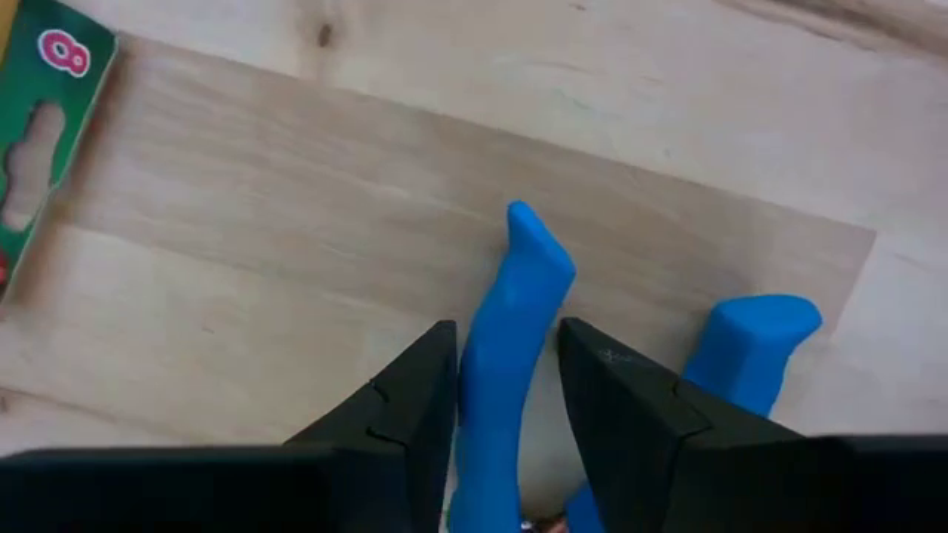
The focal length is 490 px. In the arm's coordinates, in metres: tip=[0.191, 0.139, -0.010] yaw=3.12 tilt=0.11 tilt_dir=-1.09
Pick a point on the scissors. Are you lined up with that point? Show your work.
Scissors: at (510, 348)
Going straight down, the gripper lands at: (517, 347)
Offset right in the image ~ -0.002 m
Offset up in the image ~ 0.004 m
Image right, in the arm's axes = (cos(yaw), sin(yaw)) = (cos(3.12), sin(3.12)) = (-1.000, 0.022)
Image up, in the arm's axes = (-sin(yaw), cos(yaw)) = (-0.022, -1.000)
Move = offset right * image right + offset up * image up = -0.002 * (-1.000, 0.022) + 0.004 * (-0.022, -1.000) = (0.002, -0.004) m
New position = tip + move = (0.191, 0.139) + (0.002, -0.004) = (0.193, 0.135) m
Length of the move = sqrt(0.002**2 + (-0.004)**2) = 0.004 m
Lined up (within 0.02 m)? 0.004 < 0.02, so yes
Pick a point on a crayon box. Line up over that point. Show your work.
Crayon box: at (43, 141)
Going straight down, the gripper lands at: (517, 347)
Offset right in the image ~ -0.102 m
Offset up in the image ~ 0.046 m
Image right, in the arm's axes = (cos(yaw), sin(yaw)) = (cos(3.12), sin(3.12)) = (-1.000, 0.022)
Image up, in the arm's axes = (-sin(yaw), cos(yaw)) = (-0.022, -1.000)
Move = offset right * image right + offset up * image up = -0.102 * (-1.000, 0.022) + 0.046 * (-0.022, -1.000) = (0.101, -0.048) m
New position = tip + move = (0.191, 0.139) + (0.101, -0.048) = (0.292, 0.091) m
Length of the move = sqrt(0.101**2 + (-0.048)**2) = 0.112 m
Lined up already (within 0.02 m)? 0.112 >= 0.02, so no
